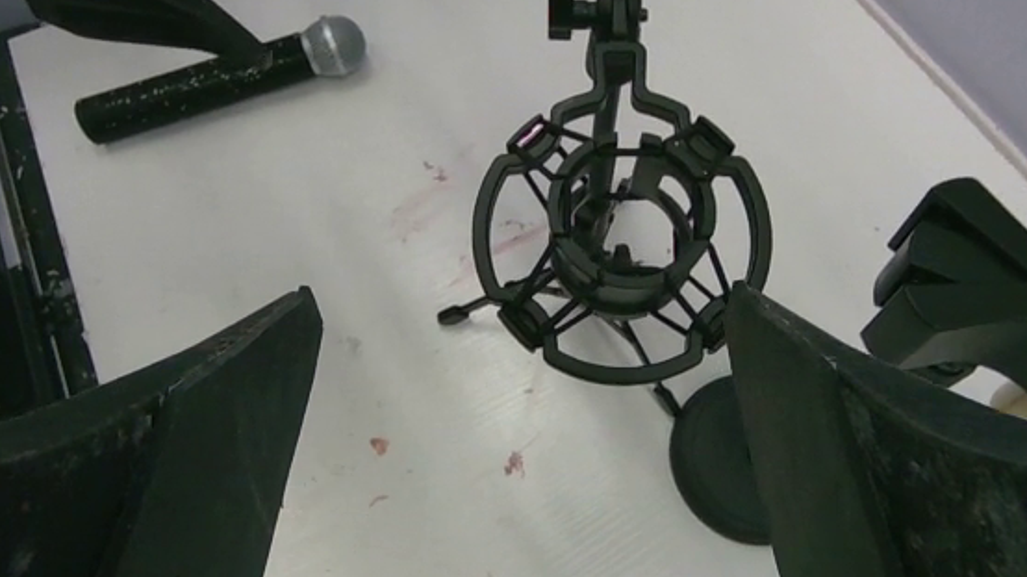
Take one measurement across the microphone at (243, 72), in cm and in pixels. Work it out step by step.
Physical size ≈ 23.2 cm
Opposite edges: (78, 119), (364, 38)
Size in pixels = sqrt((364 - 78)^2 + (119 - 38)^2) = 297 px
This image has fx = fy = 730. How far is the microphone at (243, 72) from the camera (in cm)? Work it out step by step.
Depth = focal length * physical size / size in pixels = 730 * 23.2 / 297 = 57.0 cm
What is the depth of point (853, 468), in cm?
8.6
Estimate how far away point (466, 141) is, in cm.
60.2
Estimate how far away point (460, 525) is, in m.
0.469
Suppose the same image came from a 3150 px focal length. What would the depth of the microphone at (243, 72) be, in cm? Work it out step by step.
Depth = focal length * physical size / size in pixels = 3150 * 23.2 / 297 = 246.1 cm
